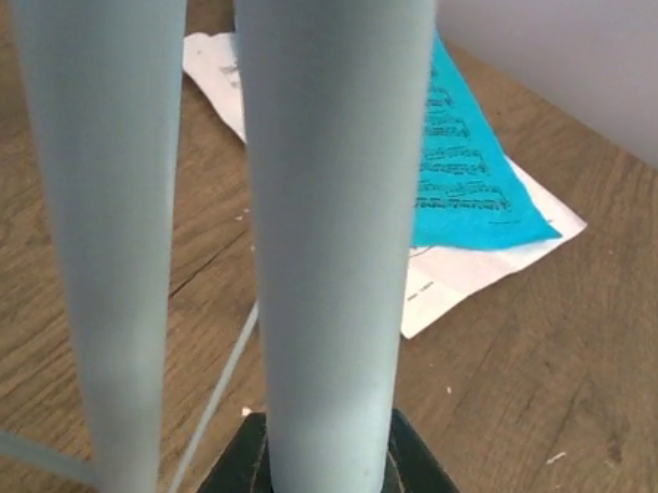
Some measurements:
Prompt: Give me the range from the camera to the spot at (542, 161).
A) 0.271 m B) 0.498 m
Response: B) 0.498 m

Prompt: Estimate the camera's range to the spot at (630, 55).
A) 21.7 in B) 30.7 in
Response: A) 21.7 in

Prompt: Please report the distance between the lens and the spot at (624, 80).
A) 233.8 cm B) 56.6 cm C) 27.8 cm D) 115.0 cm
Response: B) 56.6 cm

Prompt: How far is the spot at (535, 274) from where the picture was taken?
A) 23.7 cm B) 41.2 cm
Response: B) 41.2 cm

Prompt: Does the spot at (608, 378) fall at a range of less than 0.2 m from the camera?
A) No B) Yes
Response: A) No

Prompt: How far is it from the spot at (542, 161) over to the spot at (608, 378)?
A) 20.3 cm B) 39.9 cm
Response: A) 20.3 cm

